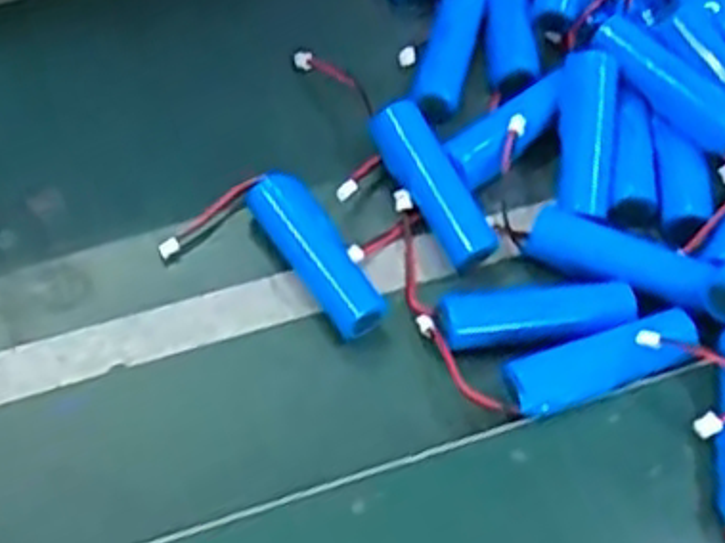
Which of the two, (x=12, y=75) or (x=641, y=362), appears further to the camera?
(x=12, y=75)

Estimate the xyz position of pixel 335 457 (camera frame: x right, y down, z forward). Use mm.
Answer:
(-9, 60, 364)

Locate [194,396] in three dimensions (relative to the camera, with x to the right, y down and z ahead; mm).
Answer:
(-57, 42, 377)

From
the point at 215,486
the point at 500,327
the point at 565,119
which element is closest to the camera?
the point at 215,486

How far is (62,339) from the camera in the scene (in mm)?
391

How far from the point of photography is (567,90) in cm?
43.8

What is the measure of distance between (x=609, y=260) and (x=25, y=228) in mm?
213

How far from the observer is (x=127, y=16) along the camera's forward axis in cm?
47.3

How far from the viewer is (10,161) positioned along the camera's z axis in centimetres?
42.3

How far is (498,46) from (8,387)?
23.5cm

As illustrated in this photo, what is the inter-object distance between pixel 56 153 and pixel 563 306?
198 millimetres

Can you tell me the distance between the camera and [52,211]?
0.416m

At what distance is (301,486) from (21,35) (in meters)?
0.234

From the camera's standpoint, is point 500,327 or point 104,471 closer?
point 104,471

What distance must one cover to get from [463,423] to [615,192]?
0.368 feet

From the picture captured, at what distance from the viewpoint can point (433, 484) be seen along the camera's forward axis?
35.8cm

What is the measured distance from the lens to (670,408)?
1.247ft

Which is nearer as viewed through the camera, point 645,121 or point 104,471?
point 104,471

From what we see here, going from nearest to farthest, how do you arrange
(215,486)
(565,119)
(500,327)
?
(215,486)
(500,327)
(565,119)

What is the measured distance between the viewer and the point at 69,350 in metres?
0.387

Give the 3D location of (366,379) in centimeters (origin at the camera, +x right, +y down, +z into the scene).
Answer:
(0.1, 3.7, 38.9)

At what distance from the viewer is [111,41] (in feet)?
1.518

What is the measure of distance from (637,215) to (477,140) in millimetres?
66
